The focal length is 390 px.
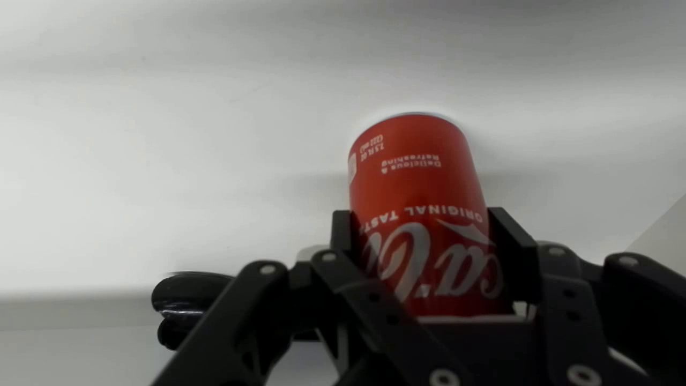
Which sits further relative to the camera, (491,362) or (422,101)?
(422,101)

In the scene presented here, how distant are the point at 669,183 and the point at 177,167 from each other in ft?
0.827

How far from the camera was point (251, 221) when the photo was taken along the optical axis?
0.764ft

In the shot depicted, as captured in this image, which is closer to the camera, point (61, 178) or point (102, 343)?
point (61, 178)

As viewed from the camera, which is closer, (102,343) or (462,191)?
(462,191)

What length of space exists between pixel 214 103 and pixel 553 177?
0.550ft

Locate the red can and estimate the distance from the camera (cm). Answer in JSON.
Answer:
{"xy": [416, 182], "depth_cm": 14.8}

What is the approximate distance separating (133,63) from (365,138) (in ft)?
0.312

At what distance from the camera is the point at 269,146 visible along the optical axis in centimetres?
18.3

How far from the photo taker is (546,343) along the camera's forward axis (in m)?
0.080

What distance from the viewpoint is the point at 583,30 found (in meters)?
0.139

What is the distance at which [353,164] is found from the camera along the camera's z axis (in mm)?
174

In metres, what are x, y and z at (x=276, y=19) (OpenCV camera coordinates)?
(-0.024, -0.060, 0.135)

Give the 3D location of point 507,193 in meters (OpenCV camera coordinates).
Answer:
(0.087, 0.000, 0.212)

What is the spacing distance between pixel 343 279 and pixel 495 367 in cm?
4.4

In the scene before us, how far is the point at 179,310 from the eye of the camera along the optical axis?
27.3cm

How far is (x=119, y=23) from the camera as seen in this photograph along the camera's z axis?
0.136 m

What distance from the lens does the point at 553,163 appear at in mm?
193
